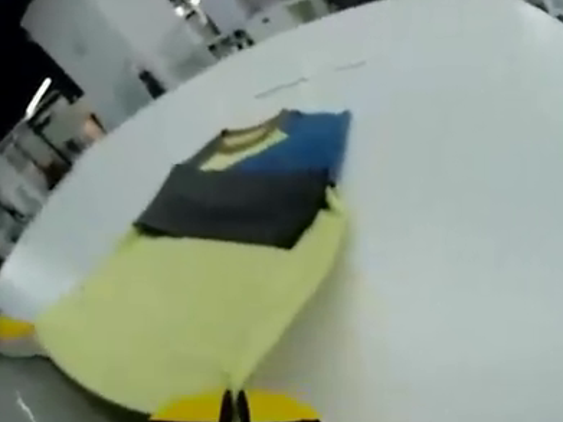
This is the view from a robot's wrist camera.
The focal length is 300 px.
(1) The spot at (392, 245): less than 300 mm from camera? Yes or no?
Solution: Yes
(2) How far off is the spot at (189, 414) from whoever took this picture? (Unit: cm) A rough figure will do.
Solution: 8
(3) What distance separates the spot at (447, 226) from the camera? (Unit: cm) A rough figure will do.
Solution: 21
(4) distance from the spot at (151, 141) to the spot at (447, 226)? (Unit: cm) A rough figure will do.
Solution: 81
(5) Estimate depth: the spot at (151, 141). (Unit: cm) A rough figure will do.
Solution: 82
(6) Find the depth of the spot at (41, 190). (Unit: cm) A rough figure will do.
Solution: 424
